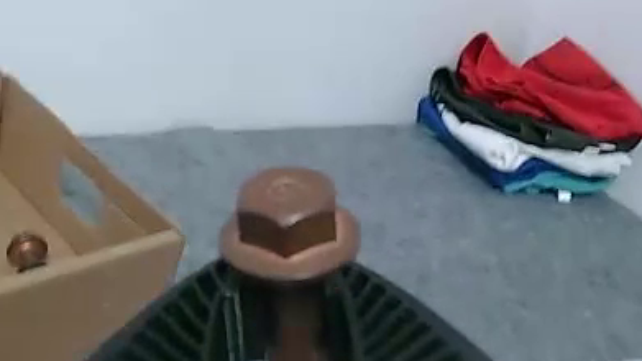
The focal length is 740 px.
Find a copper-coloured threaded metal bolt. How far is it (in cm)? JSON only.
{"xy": [27, 250], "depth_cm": 39.9}
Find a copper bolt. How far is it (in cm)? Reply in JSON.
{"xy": [289, 237], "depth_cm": 11.2}
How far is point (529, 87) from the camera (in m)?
0.723
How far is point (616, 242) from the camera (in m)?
0.665
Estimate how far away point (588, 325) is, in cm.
52.8
